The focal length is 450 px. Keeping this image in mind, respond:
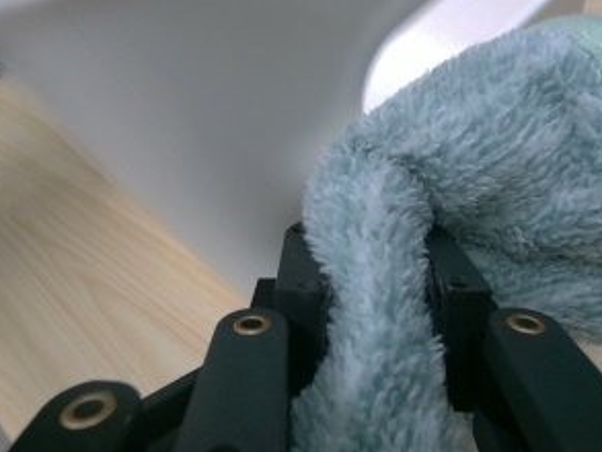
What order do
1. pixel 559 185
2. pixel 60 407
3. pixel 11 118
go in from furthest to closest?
pixel 11 118 → pixel 559 185 → pixel 60 407

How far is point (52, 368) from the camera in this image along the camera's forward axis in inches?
8.27

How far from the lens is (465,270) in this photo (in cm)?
7.8

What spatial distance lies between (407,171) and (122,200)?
0.225m

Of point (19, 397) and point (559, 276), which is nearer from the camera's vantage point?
point (559, 276)

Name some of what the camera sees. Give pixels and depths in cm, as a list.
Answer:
- light-blue fleece towel (545, 183): 8.0 cm

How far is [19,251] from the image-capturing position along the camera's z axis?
0.879 ft

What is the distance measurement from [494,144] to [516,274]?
1.10 inches

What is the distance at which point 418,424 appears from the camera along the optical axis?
0.065 meters

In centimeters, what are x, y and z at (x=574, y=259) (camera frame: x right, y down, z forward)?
(5.3, 0.7, 8.4)

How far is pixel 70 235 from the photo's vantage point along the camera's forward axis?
0.867 ft

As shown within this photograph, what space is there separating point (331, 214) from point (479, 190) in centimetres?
2.8

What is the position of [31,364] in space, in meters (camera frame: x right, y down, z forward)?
(-0.126, 0.065, 0.215)

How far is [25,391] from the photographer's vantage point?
0.679 feet

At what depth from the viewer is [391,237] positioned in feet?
0.261

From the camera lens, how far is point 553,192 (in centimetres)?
8.0

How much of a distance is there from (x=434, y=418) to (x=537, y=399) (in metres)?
0.018

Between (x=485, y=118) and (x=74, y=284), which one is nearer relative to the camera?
(x=485, y=118)
